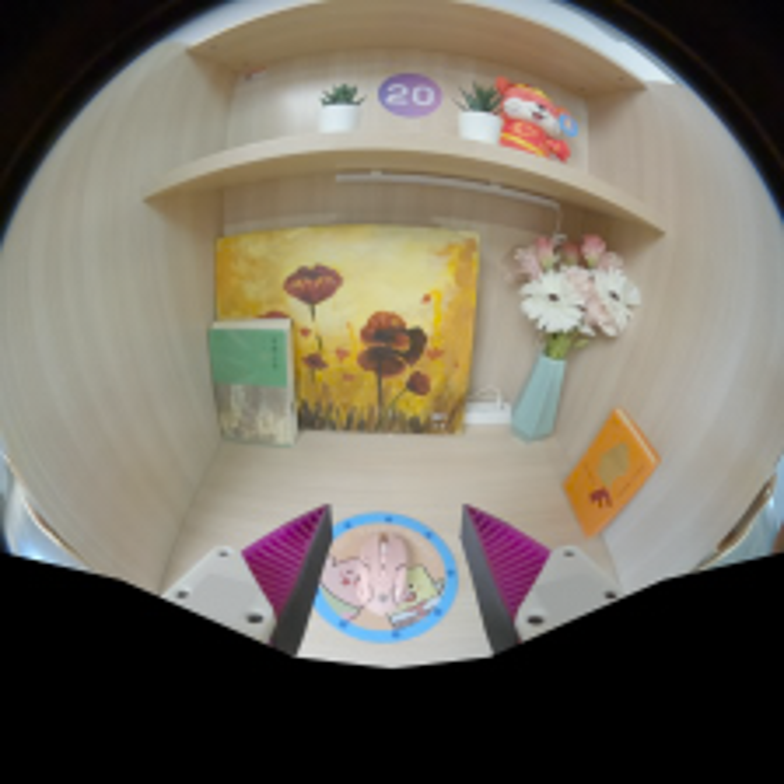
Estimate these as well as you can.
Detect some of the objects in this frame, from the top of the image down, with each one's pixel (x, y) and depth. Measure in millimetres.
1. white and pink flower: [593, 246]; 368 mm
2. white and pink flower: [544, 246]; 414 mm
3. white and pink flower: [568, 253]; 435 mm
4. white and pink flower: [607, 260]; 381 mm
5. white and pink flower: [526, 264]; 461 mm
6. small potted plant: [575, 292]; 397 mm
7. white and pink flower: [617, 295]; 387 mm
8. white and pink flower: [551, 302]; 424 mm
9. poppy flower painting: [383, 320]; 530 mm
10. green and white book: [250, 362]; 518 mm
11. white power strip: [474, 411]; 663 mm
12. light blue vase: [533, 414]; 562 mm
13. orange book: [621, 456]; 367 mm

